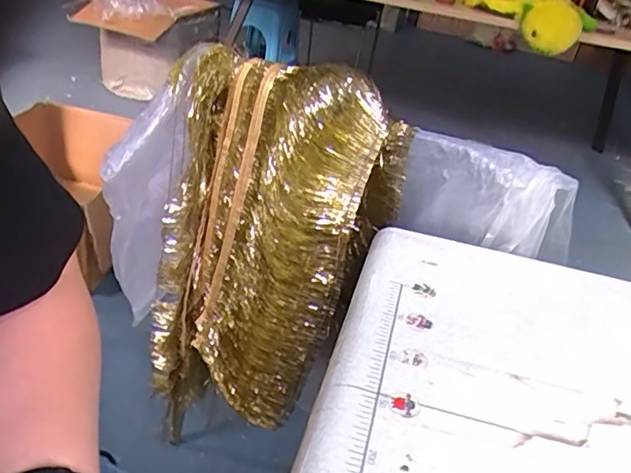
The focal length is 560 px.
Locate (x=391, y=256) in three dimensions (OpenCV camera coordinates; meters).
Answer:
(0.079, 0.020, 0.580)

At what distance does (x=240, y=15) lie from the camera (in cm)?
248.1

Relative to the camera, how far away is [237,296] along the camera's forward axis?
0.706 metres

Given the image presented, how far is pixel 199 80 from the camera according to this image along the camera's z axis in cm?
69.4

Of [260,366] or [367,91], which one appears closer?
[367,91]

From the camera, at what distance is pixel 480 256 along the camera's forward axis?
59.3 cm

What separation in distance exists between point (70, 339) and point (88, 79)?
2.575 m

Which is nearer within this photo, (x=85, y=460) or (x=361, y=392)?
(x=85, y=460)

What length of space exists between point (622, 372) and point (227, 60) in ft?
1.767

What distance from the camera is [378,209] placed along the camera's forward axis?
658mm

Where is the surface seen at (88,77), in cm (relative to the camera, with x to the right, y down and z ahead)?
(-106.4, -74.6, 262.4)

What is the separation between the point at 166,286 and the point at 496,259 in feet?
1.671

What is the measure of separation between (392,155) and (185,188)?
1.035 ft

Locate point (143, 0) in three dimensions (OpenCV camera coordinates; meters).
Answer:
(-0.761, -1.046, 2.482)

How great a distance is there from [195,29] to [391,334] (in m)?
2.464

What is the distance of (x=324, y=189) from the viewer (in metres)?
0.603

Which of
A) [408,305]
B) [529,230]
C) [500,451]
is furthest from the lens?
[529,230]

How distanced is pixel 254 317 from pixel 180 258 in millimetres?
198

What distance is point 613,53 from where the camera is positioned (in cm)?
202.6

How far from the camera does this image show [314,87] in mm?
595

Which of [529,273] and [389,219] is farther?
[389,219]

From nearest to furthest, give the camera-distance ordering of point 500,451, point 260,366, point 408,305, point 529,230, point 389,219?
point 500,451 < point 408,305 < point 529,230 < point 389,219 < point 260,366

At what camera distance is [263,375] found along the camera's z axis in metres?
0.734
